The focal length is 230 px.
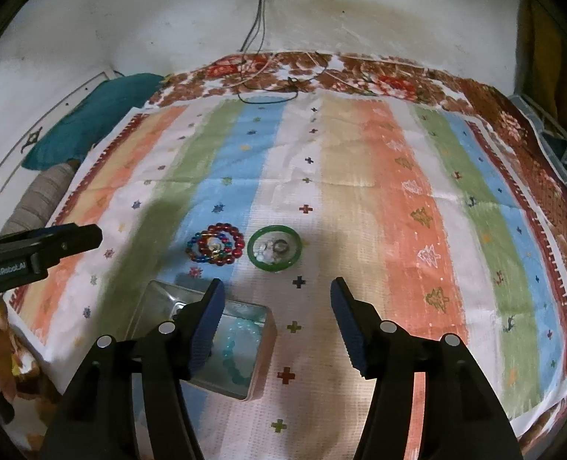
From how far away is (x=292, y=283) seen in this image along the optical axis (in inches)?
10.74

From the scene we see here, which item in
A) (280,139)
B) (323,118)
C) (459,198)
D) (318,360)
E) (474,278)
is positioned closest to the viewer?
(318,360)

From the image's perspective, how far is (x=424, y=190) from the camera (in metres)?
0.35

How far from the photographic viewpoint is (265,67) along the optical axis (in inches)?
28.56

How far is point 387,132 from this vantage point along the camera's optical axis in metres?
0.46

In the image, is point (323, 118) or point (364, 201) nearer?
point (364, 201)

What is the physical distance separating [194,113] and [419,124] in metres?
0.65

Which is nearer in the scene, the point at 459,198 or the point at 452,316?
the point at 452,316

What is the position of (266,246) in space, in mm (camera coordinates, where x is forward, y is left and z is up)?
(306, 23, -23)

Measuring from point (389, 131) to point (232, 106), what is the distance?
0.44m

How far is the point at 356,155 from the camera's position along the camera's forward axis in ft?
1.34

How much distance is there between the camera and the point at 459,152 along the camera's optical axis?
0.42 m

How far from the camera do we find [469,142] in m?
0.45

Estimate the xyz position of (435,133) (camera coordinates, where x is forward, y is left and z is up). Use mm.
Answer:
(464, -402, 255)

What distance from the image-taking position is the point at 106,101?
0.59 m

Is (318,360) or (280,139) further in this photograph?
(280,139)

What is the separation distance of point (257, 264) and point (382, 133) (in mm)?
410

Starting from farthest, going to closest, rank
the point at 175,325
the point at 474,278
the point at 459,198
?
the point at 459,198
the point at 474,278
the point at 175,325

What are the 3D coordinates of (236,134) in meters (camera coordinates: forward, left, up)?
(0.487, 0.108, 0.220)

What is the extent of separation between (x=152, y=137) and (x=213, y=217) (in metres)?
0.41

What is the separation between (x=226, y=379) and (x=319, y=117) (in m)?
0.55

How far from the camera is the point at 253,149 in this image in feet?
1.46

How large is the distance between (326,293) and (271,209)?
5.94 inches
